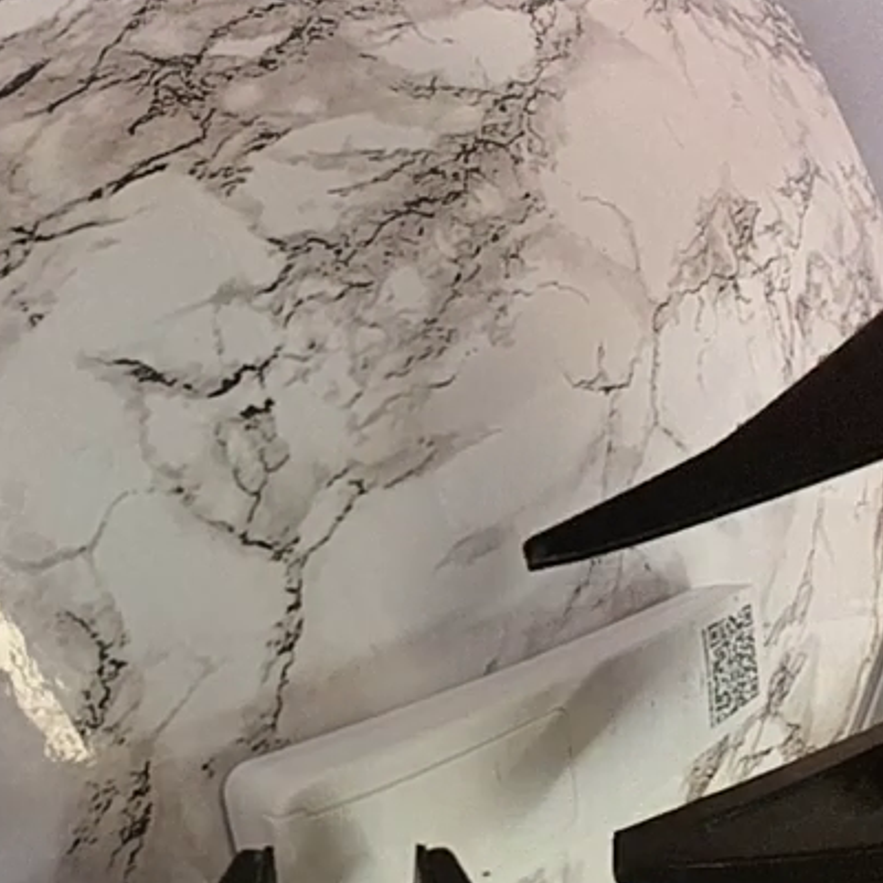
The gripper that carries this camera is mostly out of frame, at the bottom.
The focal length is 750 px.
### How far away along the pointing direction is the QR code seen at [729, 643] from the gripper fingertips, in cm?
7.3 cm

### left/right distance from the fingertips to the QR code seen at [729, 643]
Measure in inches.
right: 3.8 in

